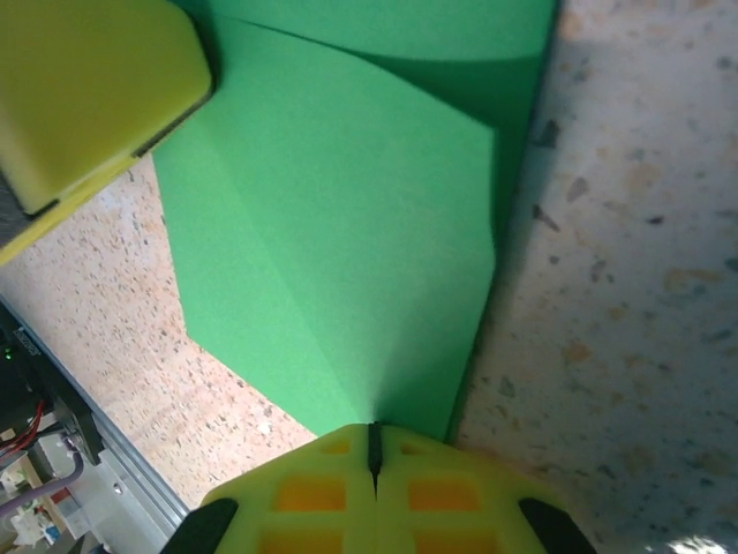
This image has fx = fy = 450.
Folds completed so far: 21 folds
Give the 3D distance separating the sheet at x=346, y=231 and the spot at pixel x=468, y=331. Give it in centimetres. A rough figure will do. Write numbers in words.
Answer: Three centimetres
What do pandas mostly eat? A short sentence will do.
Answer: Giant pandas mostly eat bamboo.
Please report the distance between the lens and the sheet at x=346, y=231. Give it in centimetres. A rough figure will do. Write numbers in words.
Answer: Eight centimetres
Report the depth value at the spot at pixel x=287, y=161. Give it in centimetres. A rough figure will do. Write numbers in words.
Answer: Eight centimetres
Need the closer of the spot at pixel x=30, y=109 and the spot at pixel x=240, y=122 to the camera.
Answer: The spot at pixel x=30, y=109
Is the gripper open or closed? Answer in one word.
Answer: Closed
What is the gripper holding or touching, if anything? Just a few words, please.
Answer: A green, paper-like sheet
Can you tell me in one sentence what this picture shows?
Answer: A yellow gripper is at the edge of a folded green sheet on a speckled surface, with a yellow object nearby and some wiring and equipment off to the side.
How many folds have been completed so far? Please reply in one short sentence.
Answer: 21 folds have been completed so far.
